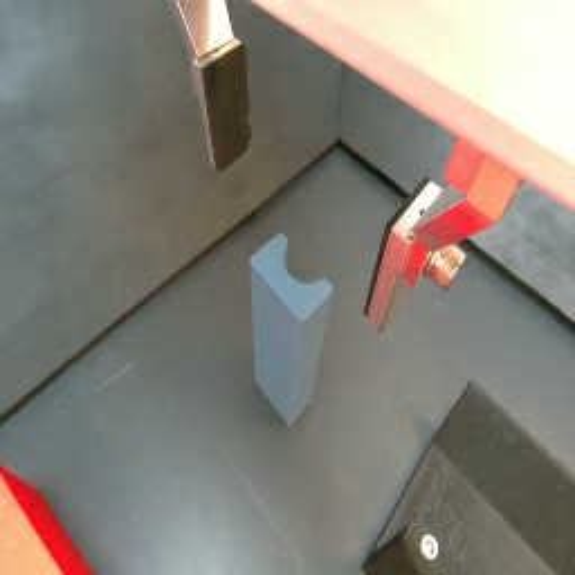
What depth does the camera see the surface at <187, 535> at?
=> approx. 8.2in
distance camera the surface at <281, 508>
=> approx. 8.5in
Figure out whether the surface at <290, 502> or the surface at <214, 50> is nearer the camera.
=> the surface at <214, 50>
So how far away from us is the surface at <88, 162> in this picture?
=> approx. 9.8in
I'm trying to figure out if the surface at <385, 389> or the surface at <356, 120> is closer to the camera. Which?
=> the surface at <385, 389>
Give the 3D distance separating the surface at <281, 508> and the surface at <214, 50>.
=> approx. 7.6in
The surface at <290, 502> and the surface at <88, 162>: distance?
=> approx. 8.8in
